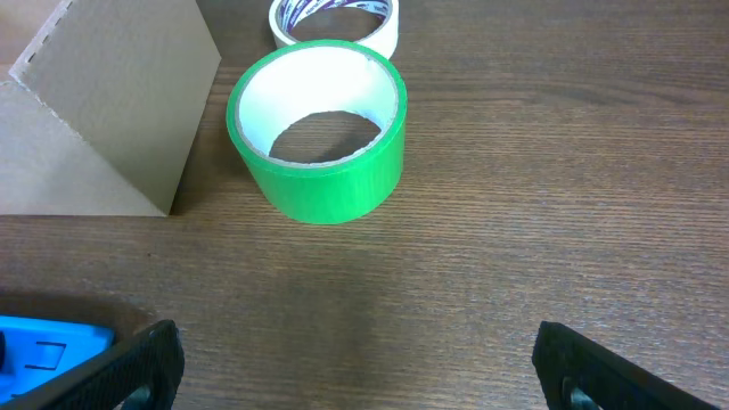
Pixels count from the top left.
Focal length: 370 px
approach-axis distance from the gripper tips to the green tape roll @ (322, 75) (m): 0.157
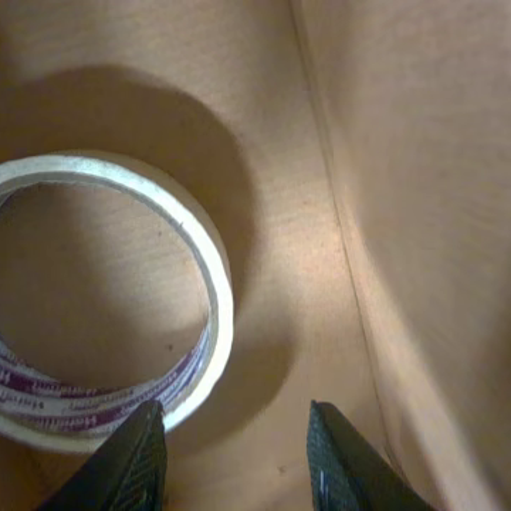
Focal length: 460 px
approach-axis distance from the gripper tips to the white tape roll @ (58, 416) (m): 0.041
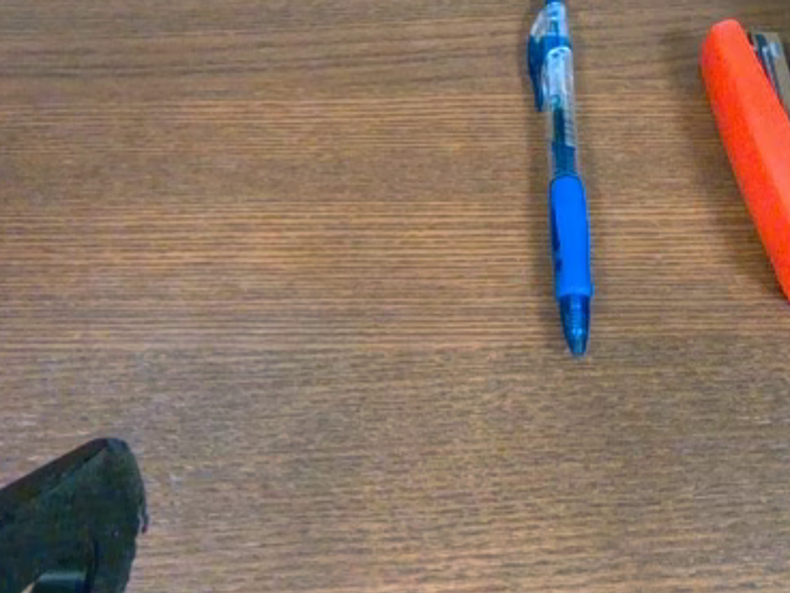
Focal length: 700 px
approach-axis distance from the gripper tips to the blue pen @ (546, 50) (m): 0.184
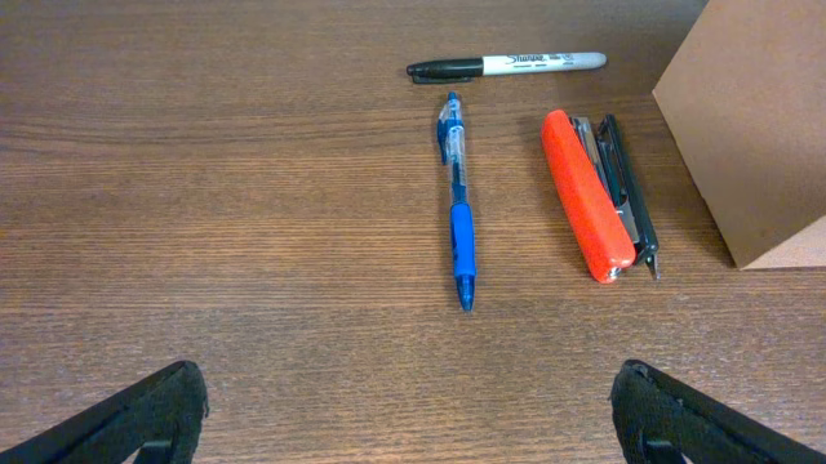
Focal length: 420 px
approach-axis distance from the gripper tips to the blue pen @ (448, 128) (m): 0.184
